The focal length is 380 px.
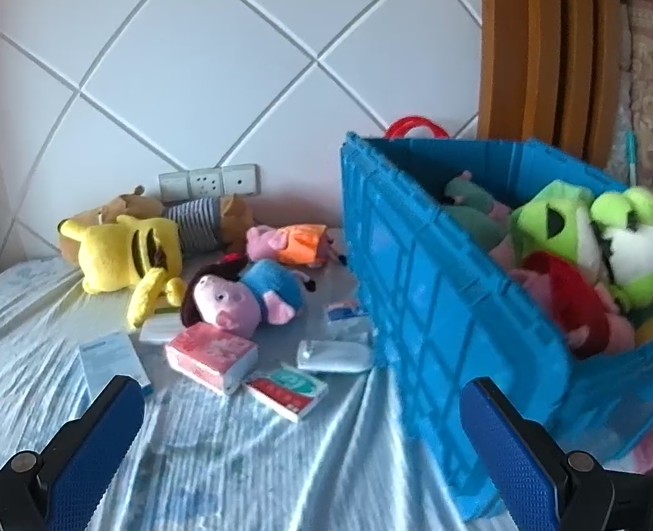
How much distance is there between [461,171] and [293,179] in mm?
444

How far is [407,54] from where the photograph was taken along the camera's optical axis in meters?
0.860

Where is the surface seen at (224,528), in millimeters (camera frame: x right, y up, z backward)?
(-109, -296, -345)

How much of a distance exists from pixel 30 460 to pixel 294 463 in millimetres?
422

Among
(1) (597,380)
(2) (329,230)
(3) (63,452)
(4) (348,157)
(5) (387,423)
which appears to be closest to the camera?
(3) (63,452)

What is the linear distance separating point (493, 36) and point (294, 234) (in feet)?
2.302

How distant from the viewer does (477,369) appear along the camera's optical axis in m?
0.236

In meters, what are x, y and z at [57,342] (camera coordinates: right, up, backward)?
(-0.516, -0.150, -0.598)

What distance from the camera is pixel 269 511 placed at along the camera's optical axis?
370 mm

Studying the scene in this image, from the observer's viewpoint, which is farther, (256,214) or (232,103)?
(256,214)

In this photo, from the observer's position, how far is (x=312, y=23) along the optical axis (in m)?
0.784

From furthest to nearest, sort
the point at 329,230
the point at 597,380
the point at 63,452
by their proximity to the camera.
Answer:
the point at 329,230 → the point at 597,380 → the point at 63,452

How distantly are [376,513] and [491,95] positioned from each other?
928mm

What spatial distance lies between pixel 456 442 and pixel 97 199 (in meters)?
0.985

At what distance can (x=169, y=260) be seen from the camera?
72.0cm

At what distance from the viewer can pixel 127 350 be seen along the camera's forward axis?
0.568 m

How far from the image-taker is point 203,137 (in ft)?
2.855

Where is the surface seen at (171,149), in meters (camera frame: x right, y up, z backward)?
(-0.382, 0.289, -0.865)

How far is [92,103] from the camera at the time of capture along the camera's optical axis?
2.478 feet

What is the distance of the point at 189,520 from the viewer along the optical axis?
349mm

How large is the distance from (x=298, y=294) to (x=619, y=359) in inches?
21.00

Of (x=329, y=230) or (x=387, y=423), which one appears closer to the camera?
(x=387, y=423)

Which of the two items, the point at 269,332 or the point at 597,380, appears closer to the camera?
the point at 597,380
